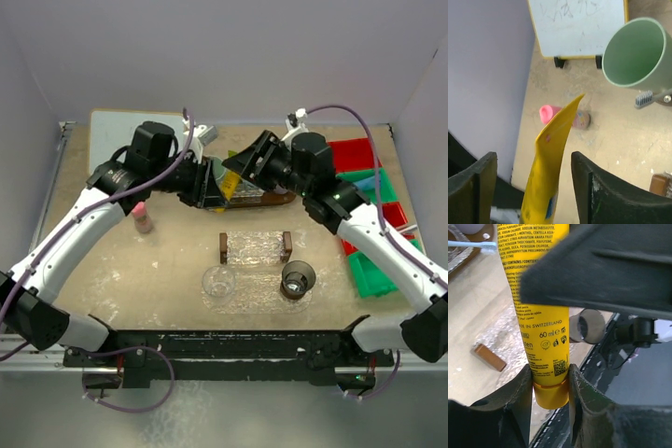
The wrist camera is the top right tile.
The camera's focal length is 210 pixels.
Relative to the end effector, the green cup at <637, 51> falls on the right.
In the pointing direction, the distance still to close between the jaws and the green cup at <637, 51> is 216 mm.
